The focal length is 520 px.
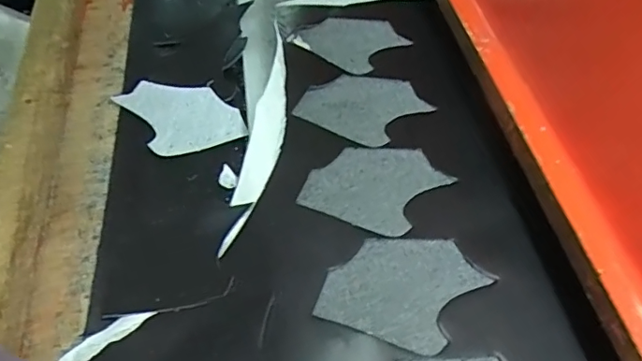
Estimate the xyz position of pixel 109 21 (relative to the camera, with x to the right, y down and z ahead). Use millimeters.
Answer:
(-248, -186, 614)

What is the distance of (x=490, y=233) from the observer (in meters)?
0.480

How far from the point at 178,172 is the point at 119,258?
4.49 inches

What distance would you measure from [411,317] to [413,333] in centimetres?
1.3

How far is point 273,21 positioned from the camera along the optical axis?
637 mm

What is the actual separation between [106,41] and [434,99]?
378 millimetres

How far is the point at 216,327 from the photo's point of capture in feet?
1.362

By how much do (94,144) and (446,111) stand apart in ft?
1.209

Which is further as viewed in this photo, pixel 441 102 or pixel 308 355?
pixel 441 102

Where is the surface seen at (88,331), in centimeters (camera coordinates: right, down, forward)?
(-18.4, 11.9, 41.3)

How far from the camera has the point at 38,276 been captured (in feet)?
1.426

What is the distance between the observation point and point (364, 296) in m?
0.433

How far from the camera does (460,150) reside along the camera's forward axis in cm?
52.7

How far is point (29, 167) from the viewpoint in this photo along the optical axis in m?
0.456

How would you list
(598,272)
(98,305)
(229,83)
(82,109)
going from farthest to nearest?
(229,83), (82,109), (98,305), (598,272)

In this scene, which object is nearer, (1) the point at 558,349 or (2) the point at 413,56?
(1) the point at 558,349

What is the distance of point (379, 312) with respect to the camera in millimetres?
426

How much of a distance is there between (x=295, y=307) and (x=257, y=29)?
359 millimetres

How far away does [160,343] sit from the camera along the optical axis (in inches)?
16.06

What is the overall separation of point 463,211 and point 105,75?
1.345 ft

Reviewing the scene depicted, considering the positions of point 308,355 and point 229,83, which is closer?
point 308,355

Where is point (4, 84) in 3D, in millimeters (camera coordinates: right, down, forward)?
(-797, -241, 1317)

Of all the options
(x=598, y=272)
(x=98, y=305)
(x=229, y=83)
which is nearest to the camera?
(x=598, y=272)
